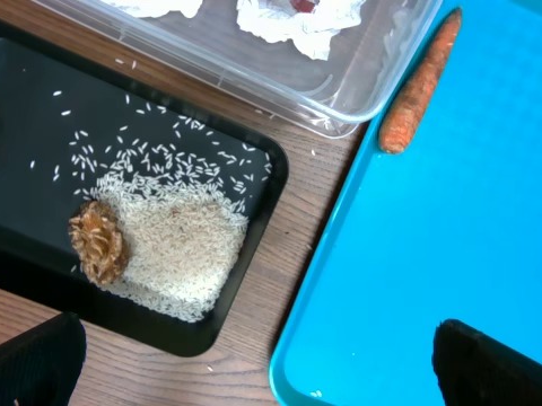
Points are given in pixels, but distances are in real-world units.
Q: What's the distance between the point at <306, 342> and the point at <277, 311>? Reply in plain English.
A: ~39 millimeters
Q: I need to know if the point at <306, 342> is closer than 700 millimeters to the camera. (Y/N)
A: Y
Q: Where along the depth axis is the point at <352, 232>, counting from the camera? Reply in plain English.
A: Its depth is about 322 millimeters.
Q: How far is the point at <521, 346> away from the point at <465, 100>? Reply in plain English.
A: roughly 237 millimeters
Q: Depth to the point at <523, 289>, please. Reply in plain English.
A: Depth: 340 millimeters.
Q: depth of the point at <410, 62>
Reply in plain English.
A: Somewhere near 297 millimeters.
Q: Depth estimate for the point at <277, 311>, please. Reply in plain English.
A: It's 333 millimeters away.
Q: What's the range from the camera to the point at <521, 346>? Reply in plain English.
A: The camera is 350 millimeters from the point at <521, 346>.
